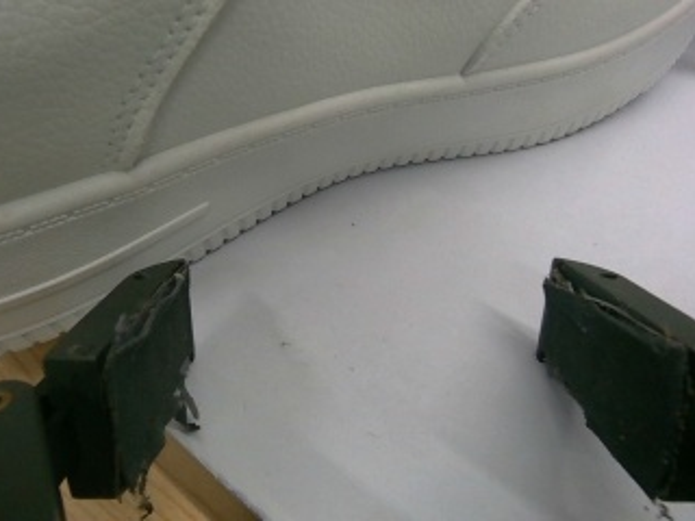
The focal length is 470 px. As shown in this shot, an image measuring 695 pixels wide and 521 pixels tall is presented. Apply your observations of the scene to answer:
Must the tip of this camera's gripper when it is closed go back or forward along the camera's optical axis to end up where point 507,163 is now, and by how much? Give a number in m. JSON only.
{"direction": "forward", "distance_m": 0.033}

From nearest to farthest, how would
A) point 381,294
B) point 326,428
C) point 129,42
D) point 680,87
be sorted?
1. point 129,42
2. point 326,428
3. point 381,294
4. point 680,87

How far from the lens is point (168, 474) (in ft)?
0.290

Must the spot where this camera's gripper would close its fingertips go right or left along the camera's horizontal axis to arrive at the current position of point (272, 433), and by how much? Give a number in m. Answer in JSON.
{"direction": "left", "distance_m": 0.018}

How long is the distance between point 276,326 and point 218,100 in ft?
0.167

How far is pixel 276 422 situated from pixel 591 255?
0.089 meters

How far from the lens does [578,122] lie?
15.0cm

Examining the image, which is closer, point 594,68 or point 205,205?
point 205,205

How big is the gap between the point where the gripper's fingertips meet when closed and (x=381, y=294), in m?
0.006

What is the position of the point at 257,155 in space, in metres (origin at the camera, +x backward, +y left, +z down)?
(-0.109, 0.021, -0.024)

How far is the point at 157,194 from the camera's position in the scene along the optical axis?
99mm

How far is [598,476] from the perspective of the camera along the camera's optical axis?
91mm

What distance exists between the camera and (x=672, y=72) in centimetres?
17.8

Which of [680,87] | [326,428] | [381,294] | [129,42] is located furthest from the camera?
[680,87]

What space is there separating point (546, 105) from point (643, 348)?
91mm

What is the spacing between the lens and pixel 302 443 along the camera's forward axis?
3.67 inches

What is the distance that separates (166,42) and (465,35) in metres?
0.068

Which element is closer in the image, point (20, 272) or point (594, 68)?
point (20, 272)

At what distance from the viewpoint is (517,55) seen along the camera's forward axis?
4.77 inches

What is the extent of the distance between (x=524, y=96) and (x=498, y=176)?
2.3cm

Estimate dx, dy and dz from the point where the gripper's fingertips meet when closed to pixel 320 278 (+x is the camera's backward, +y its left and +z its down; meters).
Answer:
(-0.005, 0.010, -0.002)

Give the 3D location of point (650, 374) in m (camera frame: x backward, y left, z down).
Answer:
(-0.066, -0.041, 0.016)

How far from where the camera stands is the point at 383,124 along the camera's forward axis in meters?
0.122

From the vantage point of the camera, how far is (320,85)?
10.4cm

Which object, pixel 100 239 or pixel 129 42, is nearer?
pixel 129 42

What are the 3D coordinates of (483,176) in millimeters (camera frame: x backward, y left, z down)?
(-142, -40, -25)

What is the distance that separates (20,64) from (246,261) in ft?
0.213
